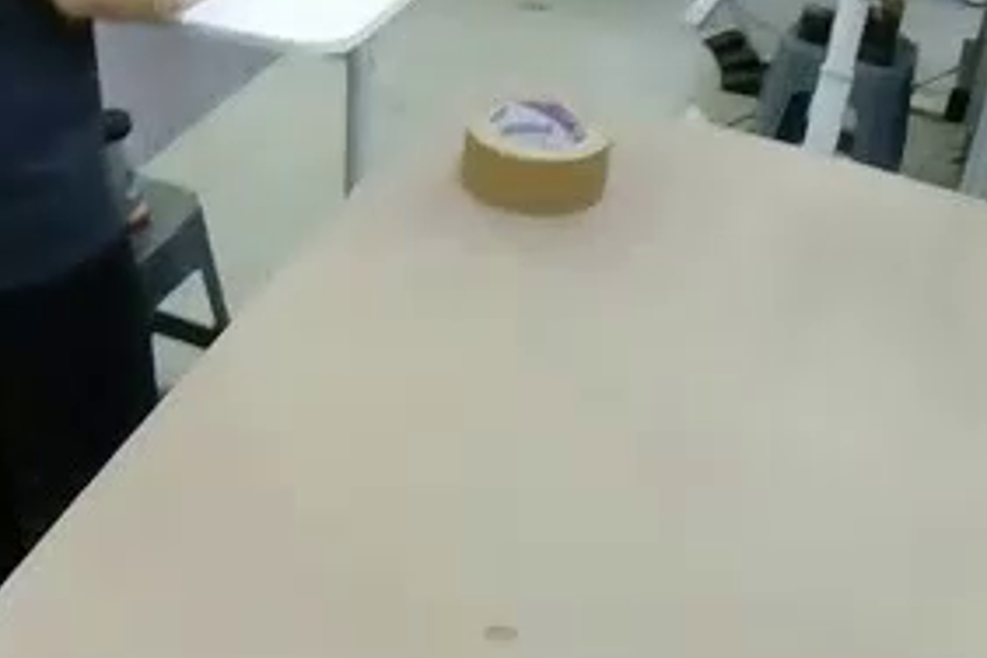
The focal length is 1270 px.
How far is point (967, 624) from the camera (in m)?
0.65
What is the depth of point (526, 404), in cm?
75.1
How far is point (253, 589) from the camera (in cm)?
62.6
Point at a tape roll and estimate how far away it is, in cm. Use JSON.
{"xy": [537, 159], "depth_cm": 88.0}
